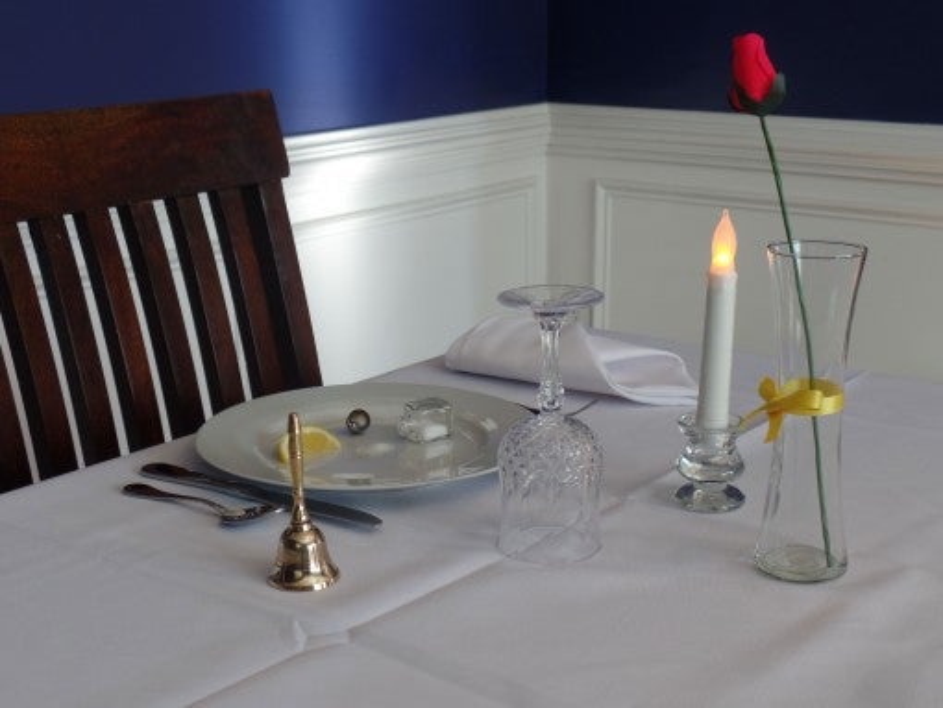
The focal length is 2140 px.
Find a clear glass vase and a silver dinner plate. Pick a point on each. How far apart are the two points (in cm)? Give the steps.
Clear glass vase: at (810, 411), depth ≈ 137.6 cm
Silver dinner plate: at (367, 450), depth ≈ 163.0 cm
Gap in the image plane ≈ 30.0 cm
Depth gap = 163.0 - 137.6 = 25.4 cm
Total distance = sqrt(gap in the image plane^2 + depth gap^2) = sqrt(30.0^2 + 25.4^2) = 39.3 cm
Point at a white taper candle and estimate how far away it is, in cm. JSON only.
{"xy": [718, 329], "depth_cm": 147.9}
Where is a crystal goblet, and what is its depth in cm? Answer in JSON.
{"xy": [550, 451], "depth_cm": 146.8}
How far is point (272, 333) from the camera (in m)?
2.019
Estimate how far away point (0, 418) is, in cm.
177.2
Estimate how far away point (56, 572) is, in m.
1.432
